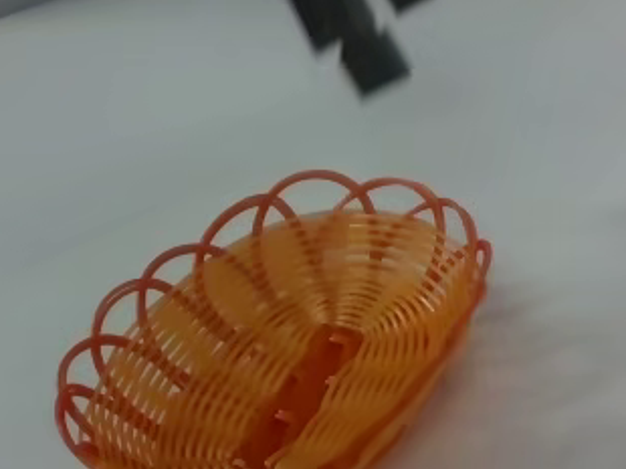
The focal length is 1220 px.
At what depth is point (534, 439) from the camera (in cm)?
39.3

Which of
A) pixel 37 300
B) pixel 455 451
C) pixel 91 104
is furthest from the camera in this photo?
pixel 91 104

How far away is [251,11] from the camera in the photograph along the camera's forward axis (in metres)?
0.739

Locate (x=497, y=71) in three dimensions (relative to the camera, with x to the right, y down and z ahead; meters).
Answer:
(0.088, -0.078, 0.606)

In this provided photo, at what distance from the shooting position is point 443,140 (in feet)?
1.839

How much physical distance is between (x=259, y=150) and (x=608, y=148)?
0.160 metres

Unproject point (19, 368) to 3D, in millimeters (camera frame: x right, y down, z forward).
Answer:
(-116, 53, 475)

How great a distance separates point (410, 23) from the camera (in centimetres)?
67.4

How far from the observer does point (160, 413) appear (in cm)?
42.6

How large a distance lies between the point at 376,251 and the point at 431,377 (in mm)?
85

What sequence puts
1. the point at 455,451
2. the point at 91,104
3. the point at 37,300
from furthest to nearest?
1. the point at 91,104
2. the point at 37,300
3. the point at 455,451

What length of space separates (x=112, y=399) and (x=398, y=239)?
123mm

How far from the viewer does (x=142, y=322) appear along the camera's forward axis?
0.467 metres

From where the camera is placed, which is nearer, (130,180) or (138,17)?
(130,180)

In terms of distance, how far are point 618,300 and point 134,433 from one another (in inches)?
6.94

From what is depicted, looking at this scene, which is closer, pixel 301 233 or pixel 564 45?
pixel 301 233

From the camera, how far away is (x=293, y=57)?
0.671 m

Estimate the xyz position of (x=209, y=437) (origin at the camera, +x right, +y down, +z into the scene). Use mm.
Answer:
(-35, 69, 412)

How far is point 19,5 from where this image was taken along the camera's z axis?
2.708ft

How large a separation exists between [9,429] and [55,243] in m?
0.128

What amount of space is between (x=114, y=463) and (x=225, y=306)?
0.291 feet

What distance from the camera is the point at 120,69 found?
2.317ft

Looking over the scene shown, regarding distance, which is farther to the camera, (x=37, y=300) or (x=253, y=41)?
(x=253, y=41)
